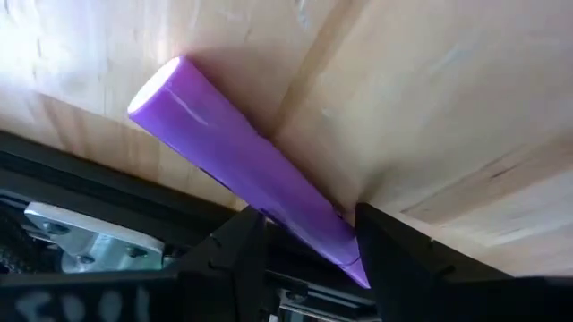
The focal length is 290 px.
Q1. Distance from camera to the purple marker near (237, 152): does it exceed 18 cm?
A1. No

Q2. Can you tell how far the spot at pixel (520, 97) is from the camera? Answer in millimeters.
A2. 60 mm

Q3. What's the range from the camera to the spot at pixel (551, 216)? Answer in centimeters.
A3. 9.2 cm

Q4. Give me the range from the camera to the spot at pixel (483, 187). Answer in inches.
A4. 3.4 in

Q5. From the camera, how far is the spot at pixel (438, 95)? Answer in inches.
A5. 2.5 in

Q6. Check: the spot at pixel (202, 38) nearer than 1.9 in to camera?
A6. No

